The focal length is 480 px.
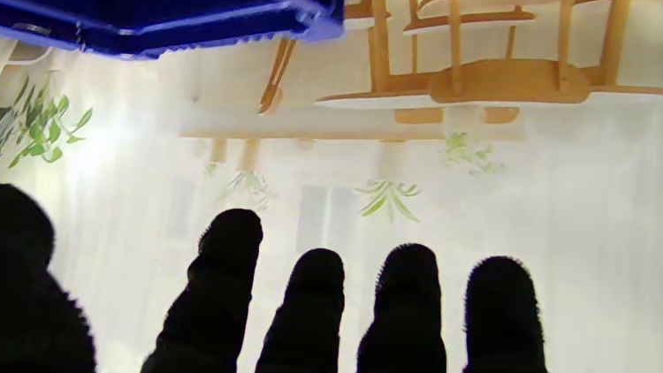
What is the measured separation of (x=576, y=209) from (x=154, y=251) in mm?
571

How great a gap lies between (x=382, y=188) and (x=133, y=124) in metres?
0.42

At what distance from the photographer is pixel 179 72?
29.78 inches

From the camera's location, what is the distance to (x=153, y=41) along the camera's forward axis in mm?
313

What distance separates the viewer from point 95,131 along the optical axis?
2.499 ft

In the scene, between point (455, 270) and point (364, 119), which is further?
point (364, 119)

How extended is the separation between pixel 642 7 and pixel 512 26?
5.15 inches

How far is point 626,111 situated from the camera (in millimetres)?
585

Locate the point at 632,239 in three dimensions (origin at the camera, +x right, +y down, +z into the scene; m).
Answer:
(0.321, 0.056, 0.572)

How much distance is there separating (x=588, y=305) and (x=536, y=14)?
341 millimetres

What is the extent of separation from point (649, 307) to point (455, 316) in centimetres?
19.4

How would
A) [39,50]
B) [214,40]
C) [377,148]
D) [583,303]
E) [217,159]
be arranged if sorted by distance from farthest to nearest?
[39,50] → [217,159] → [377,148] → [583,303] → [214,40]

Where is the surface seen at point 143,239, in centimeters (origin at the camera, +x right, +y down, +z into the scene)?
(-29.8, 8.5, 73.7)

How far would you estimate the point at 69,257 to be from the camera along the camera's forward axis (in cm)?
76.3

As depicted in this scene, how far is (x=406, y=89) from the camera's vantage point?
658 millimetres

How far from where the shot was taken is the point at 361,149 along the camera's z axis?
0.66m

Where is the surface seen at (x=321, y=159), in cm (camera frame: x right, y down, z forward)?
(-1.6, -3.8, 67.1)

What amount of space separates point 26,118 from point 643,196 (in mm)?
903

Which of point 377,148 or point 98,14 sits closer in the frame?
point 98,14

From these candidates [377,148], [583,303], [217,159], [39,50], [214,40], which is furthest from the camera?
[39,50]

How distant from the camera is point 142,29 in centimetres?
31.2

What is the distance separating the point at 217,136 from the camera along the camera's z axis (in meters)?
0.74

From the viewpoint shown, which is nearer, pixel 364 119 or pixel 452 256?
pixel 452 256
